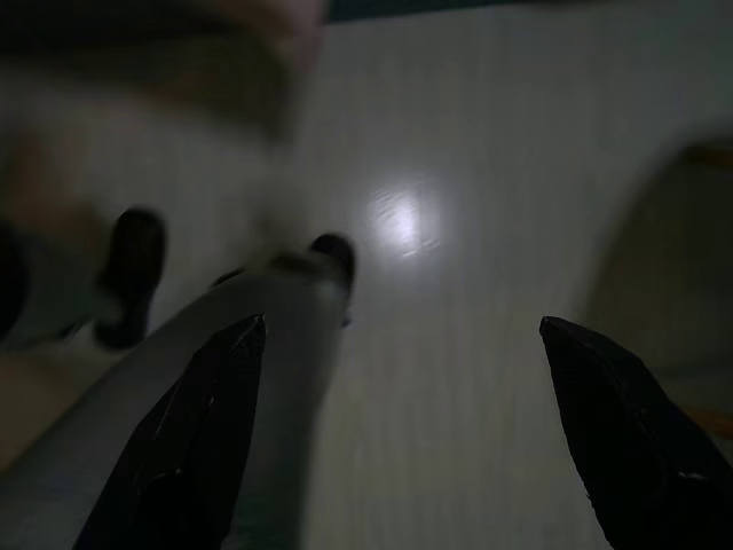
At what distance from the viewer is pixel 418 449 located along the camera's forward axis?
679 millimetres

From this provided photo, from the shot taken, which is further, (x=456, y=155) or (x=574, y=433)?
(x=456, y=155)

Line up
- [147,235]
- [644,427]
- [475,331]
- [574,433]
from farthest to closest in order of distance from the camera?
[475,331] → [147,235] → [574,433] → [644,427]

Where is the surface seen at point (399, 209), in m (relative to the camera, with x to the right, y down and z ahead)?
(0.044, -0.082, 0.621)

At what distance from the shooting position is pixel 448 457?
0.681 metres

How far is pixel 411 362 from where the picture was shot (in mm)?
657

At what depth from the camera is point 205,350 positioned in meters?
0.093

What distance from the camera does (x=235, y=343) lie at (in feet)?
0.314

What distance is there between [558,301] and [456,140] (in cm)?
26.8

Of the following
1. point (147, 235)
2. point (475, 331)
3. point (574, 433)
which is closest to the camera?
point (574, 433)

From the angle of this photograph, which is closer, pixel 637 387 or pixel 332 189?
pixel 637 387

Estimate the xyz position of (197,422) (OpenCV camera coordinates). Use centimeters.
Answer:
(-2.7, 2.4, 7.3)

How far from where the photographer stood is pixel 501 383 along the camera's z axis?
663 mm

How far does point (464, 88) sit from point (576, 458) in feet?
1.946

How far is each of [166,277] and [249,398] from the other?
58.1 cm

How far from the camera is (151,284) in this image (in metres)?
0.614

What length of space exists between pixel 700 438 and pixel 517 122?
24.13 inches

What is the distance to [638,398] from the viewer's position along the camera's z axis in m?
0.077

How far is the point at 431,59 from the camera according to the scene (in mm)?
603

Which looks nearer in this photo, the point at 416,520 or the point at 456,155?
the point at 456,155

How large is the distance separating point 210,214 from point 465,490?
54.9 centimetres

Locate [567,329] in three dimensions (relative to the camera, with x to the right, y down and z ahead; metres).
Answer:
(0.044, 0.013, 0.101)

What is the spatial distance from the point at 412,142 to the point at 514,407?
407 mm
